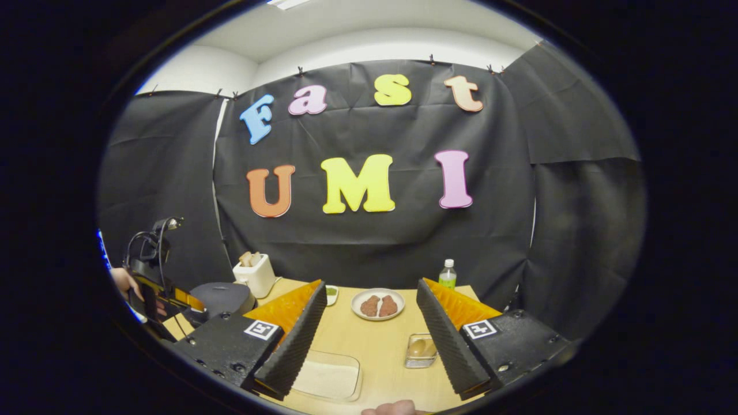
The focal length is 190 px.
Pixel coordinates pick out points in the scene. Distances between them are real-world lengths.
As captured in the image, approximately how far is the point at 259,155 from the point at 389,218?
800 millimetres

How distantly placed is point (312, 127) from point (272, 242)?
2.416 feet

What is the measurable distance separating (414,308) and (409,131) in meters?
0.885

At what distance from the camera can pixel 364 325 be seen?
511 mm

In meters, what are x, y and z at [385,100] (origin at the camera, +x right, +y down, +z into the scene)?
(0.084, -0.672, 0.809)

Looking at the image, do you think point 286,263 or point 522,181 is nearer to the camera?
point 522,181

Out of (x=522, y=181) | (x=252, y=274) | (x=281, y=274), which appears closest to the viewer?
(x=252, y=274)

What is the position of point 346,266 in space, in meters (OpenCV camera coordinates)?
(-0.118, 0.314, 0.892)

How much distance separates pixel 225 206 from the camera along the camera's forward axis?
85.2cm

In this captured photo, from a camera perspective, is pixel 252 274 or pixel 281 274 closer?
pixel 252 274

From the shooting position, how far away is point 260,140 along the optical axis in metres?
0.830

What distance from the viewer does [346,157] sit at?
0.868 m

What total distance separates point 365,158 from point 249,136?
705 mm

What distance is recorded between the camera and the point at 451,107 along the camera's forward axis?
2.504ft

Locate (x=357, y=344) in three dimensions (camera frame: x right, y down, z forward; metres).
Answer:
(-0.037, 0.450, 0.413)

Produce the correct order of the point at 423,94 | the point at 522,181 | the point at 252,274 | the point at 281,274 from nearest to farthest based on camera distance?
the point at 252,274, the point at 522,181, the point at 423,94, the point at 281,274

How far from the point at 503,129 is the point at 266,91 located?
4.633 feet

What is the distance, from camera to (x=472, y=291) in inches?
24.28

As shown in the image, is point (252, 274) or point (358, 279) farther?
point (358, 279)

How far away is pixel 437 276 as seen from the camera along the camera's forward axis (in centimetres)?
82.7

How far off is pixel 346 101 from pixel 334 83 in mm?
185

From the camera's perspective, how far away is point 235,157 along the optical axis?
82.3 cm

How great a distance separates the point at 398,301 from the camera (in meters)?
0.622
